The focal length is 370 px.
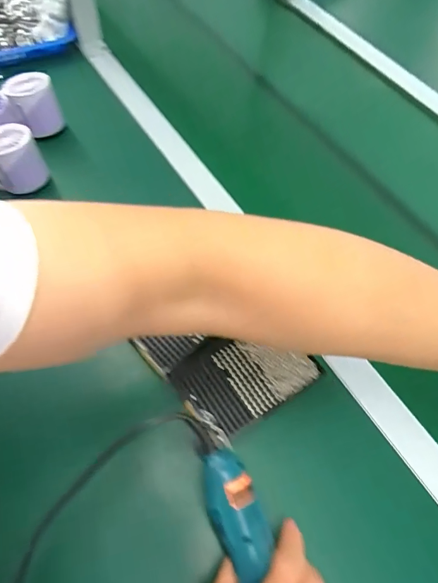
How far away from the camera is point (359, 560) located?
1.487ft

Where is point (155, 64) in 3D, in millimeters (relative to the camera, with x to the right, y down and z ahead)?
(-179, -617, 1088)

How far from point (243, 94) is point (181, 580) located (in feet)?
3.805

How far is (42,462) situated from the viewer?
37.5cm

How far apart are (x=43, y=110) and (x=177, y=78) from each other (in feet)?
2.267

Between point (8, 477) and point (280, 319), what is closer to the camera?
point (280, 319)

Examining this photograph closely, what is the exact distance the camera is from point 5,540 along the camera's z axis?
31.9 cm

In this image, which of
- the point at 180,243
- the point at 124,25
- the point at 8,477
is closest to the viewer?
the point at 180,243

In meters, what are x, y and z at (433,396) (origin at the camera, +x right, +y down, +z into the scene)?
(0.283, 0.143, 0.496)

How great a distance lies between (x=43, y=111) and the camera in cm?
53.5

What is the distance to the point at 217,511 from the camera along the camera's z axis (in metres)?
0.262

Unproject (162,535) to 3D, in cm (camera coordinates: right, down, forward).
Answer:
(-5.4, 23.2, 32.7)

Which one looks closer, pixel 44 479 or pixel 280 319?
pixel 280 319

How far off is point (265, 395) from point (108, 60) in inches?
26.15

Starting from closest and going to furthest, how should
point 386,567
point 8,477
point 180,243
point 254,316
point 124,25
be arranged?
point 180,243, point 254,316, point 8,477, point 386,567, point 124,25

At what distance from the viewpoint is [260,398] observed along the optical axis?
37.1 centimetres

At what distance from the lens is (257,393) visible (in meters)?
0.374

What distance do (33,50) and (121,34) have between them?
0.437m

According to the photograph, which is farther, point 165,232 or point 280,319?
point 280,319

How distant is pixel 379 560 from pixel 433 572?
58mm

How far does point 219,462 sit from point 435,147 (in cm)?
98.5

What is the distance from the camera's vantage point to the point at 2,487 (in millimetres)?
349

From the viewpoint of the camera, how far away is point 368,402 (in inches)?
15.86
